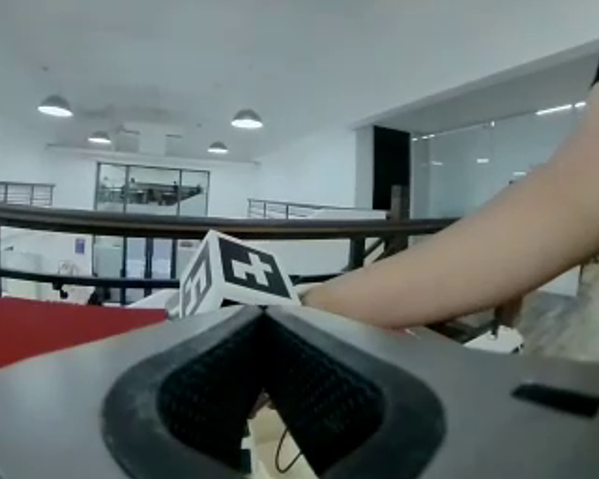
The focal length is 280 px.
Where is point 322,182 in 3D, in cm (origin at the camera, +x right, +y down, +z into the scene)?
(43.2, -100.5, 501.8)

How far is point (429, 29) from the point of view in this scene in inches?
91.15

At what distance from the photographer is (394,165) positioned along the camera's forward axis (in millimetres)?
4649

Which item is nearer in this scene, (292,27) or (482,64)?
(482,64)

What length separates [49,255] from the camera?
237.87 inches

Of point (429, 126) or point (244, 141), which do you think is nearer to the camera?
point (429, 126)

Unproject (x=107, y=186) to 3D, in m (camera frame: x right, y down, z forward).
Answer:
(-4.527, -1.074, 5.710)

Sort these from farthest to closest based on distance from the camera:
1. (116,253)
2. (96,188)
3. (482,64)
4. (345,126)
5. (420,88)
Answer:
1. (116,253)
2. (96,188)
3. (345,126)
4. (420,88)
5. (482,64)

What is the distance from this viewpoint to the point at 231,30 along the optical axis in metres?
3.359

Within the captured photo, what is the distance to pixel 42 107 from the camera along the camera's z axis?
9.065 ft

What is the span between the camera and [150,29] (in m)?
3.091

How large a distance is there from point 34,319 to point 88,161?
6.667 meters

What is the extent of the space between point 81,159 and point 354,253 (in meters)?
6.890

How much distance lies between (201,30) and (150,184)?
403.9 cm

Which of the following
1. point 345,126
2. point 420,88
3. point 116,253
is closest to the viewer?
point 420,88

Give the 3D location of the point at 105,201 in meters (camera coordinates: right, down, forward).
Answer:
(-4.565, -0.712, 5.759)

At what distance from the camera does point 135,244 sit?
745.2 cm

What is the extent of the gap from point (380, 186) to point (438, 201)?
3.868ft

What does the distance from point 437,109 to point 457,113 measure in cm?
39.4

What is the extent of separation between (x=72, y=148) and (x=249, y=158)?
14.531 ft

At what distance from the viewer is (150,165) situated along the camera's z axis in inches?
238.71

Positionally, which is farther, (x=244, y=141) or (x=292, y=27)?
(x=244, y=141)

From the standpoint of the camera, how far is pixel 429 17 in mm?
2269
